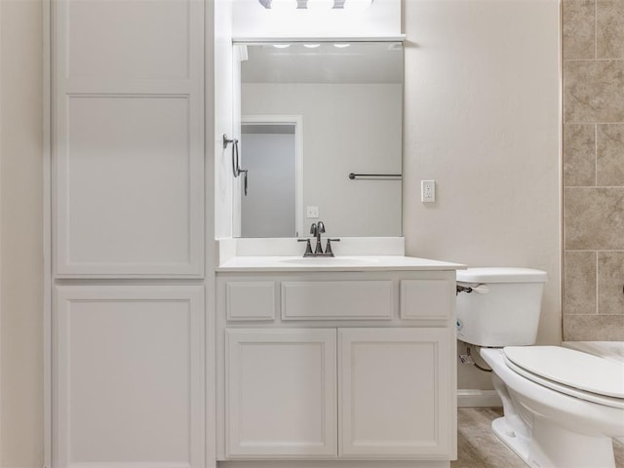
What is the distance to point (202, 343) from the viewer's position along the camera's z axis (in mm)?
1299

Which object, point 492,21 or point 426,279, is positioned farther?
point 492,21

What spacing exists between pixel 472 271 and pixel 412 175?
563 mm

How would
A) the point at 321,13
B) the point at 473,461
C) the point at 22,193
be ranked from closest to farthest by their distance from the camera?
the point at 22,193
the point at 473,461
the point at 321,13

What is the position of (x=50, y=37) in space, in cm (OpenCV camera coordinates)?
(-91, -68, 128)

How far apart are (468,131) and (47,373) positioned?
207 centimetres

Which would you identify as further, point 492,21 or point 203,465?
point 492,21

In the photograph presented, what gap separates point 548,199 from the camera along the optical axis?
187 cm

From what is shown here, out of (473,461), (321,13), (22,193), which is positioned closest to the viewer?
(22,193)

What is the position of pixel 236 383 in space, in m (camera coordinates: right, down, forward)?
(-0.26, 0.52, 1.30)

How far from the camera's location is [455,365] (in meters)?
1.30

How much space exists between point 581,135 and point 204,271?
1909mm

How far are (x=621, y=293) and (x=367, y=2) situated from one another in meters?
1.92

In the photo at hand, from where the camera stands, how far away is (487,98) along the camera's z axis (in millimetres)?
1879

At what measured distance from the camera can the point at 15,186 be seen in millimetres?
1168

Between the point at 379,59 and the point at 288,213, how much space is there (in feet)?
2.99

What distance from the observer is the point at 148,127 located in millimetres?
1299

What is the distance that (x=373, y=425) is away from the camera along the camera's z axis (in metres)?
1.31

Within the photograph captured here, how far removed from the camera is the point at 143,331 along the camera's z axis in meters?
1.29

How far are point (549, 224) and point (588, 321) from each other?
0.52 m

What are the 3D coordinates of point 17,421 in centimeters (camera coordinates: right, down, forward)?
(-94, 60, 118)

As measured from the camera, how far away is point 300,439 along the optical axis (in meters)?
1.30

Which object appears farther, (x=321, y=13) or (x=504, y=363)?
(x=321, y=13)
